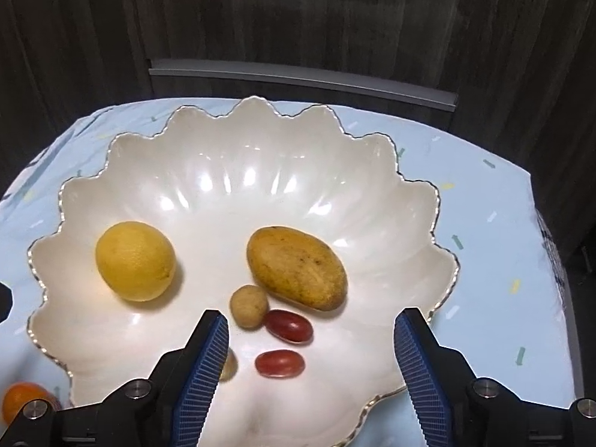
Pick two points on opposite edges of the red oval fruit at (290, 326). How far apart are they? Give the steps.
Real size ≈ 3.3 cm
Edges: (264, 318), (312, 334)
Size in the image = √((312 - 264)² + (334 - 318)²) = 51 px
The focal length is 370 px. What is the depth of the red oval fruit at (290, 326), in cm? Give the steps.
Depth = focal length · real size / size in the image = 370 · 3.3 / 51 = 23.9 cm
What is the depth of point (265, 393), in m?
0.214
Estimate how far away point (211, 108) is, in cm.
41.8
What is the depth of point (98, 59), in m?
0.634
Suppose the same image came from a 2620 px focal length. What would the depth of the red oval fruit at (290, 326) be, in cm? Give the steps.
Depth = focal length · real size / size in the image = 2620 · 3.3 / 51 = 169.5 cm
